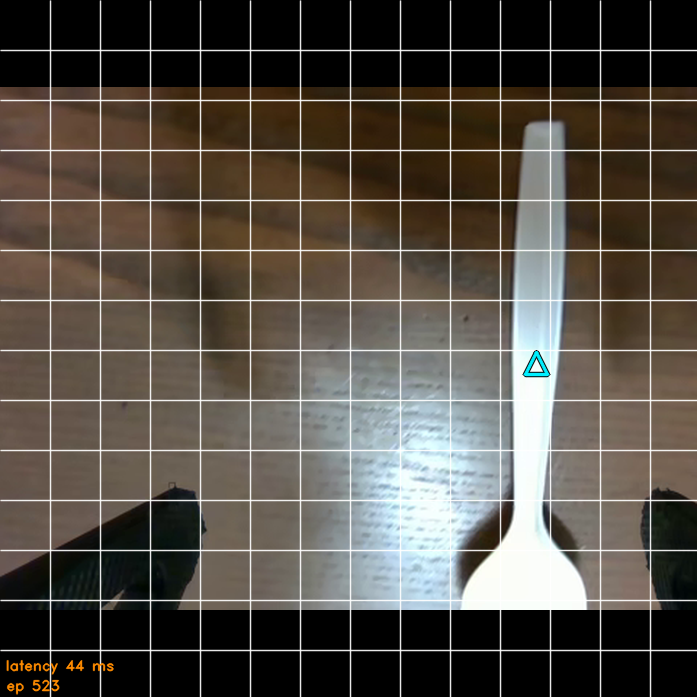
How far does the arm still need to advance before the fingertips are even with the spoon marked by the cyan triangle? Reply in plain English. Still 3.4 centimetres.
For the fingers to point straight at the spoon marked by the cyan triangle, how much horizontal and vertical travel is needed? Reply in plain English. 3.1 centimetres right and 1.7 centimetres up, roughly.
